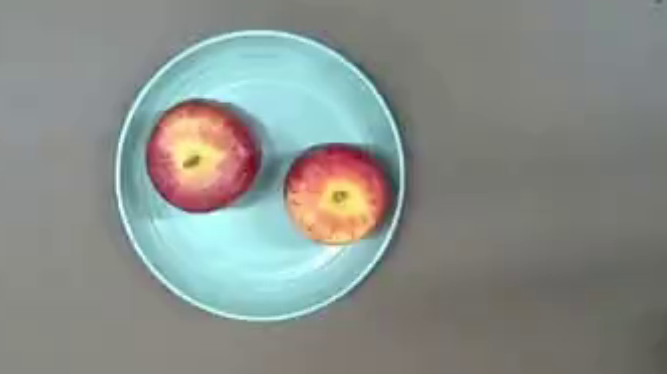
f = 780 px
- In a selfie-style mirrored version of this photo, is the red apple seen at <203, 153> on the right side?
a. no
b. yes
- b.
- Two boxes are each made to snugly fit one item, the green plate seen at <238, 260> or the red apple. Which box is made for the green plate seen at <238, 260>, the smaller box or the bigger box?
a. the smaller box
b. the bigger box
- b.
- Which one could be packed into the other's tight-fitting case, the green plate seen at <238, 260> or the red apple?
a. the red apple
b. the green plate
- a.
